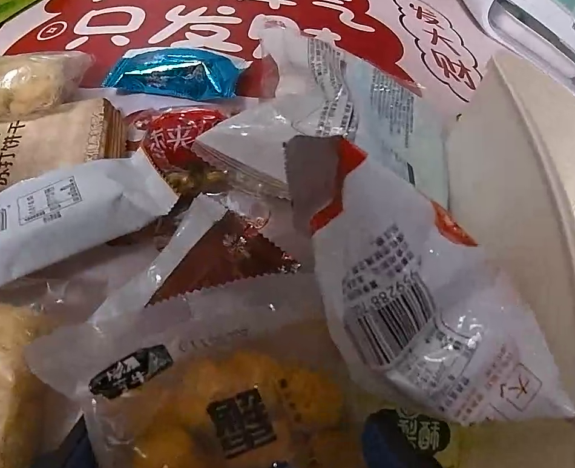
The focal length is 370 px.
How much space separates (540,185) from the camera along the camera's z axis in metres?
0.121

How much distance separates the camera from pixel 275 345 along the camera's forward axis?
4.26 inches

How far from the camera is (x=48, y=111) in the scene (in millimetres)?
162

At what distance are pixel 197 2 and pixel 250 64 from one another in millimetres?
118

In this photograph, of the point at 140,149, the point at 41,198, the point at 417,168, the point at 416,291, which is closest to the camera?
the point at 416,291

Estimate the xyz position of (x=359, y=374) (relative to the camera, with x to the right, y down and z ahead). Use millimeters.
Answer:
(22, 40, 102)

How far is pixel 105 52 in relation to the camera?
8.56 inches

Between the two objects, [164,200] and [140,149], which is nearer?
[164,200]

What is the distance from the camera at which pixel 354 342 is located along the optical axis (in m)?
0.096

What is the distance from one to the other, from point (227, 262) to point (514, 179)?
12.7 cm

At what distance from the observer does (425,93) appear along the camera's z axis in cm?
26.5

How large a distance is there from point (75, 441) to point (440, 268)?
10.7 cm

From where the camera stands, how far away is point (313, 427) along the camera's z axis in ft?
0.318

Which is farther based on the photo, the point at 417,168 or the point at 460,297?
the point at 417,168

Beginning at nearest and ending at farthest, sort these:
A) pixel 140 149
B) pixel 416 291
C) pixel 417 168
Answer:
pixel 416 291
pixel 140 149
pixel 417 168

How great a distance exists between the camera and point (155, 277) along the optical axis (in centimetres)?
13.1

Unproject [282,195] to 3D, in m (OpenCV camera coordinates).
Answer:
(-0.002, -0.016, 0.153)

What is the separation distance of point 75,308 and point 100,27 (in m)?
0.232

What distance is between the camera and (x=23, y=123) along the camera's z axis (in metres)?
0.158

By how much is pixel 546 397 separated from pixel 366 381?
0.057 m

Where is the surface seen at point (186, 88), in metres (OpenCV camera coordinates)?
(-0.054, -0.086, 0.195)

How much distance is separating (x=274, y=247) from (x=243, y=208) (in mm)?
21

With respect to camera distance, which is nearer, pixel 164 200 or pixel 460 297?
pixel 460 297
